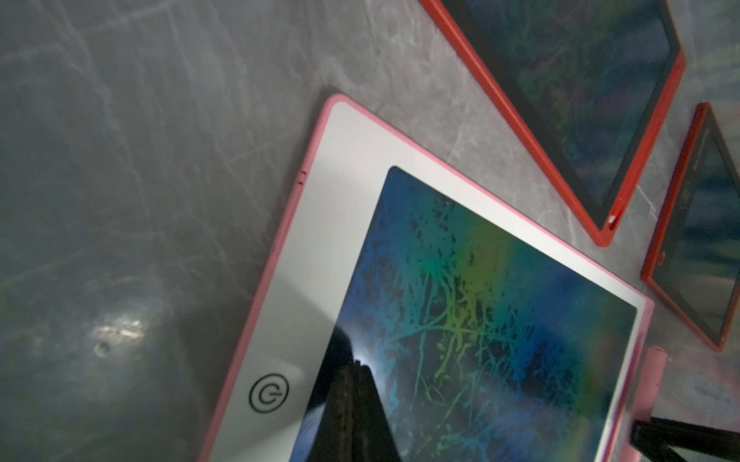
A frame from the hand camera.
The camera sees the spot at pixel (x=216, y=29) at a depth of 7 centimeters.
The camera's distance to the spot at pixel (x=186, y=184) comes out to 7 centimeters.
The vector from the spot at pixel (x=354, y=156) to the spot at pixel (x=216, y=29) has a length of 5 centimeters.
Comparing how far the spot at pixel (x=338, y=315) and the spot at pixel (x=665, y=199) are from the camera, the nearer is the spot at pixel (x=338, y=315).
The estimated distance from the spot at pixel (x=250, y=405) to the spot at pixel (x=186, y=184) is 7 centimeters.
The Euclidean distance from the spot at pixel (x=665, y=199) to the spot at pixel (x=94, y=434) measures 32 centimeters.
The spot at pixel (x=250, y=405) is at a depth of 8 centimeters.
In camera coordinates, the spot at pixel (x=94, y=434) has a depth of 7 centimeters.
